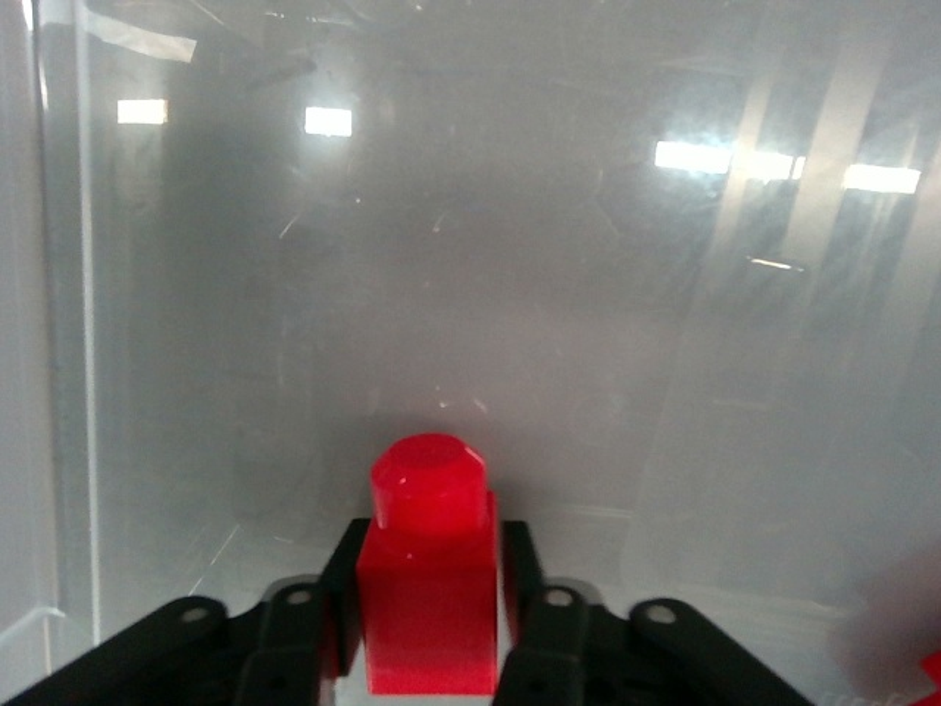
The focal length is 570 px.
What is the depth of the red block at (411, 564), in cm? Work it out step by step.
True span ≈ 3.1 cm
Edges: (356, 564), (497, 564)
Span in the image = 497 − 356 = 141 px
Depth = focal length × true span / span in the image = 570 × 3.1 / 141 = 12.5 cm
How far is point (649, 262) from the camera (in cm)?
13.2
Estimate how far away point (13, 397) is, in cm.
15.0
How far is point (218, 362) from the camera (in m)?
0.146
